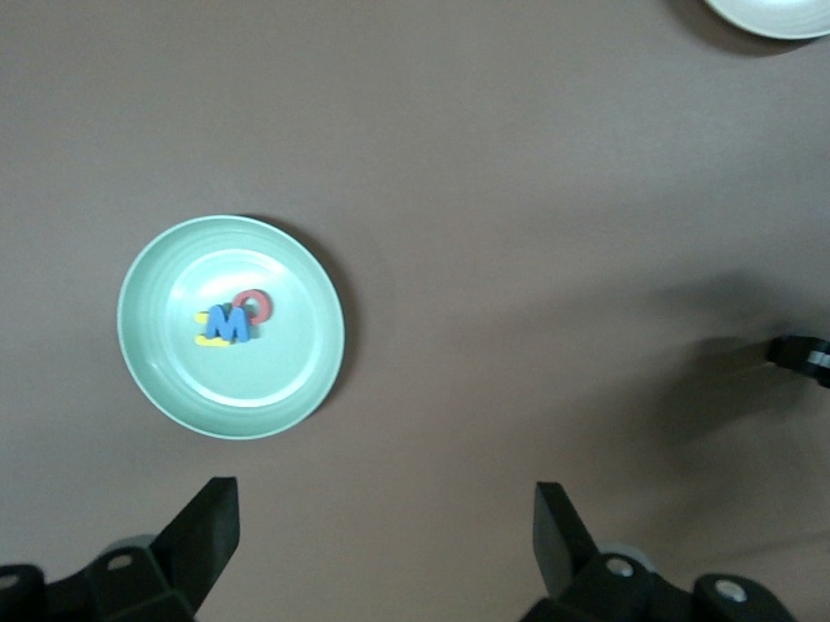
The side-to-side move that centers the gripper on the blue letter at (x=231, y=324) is 6.1 in left.
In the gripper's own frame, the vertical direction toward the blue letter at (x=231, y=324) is up.
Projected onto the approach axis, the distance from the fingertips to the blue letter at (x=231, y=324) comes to 11.0 in.
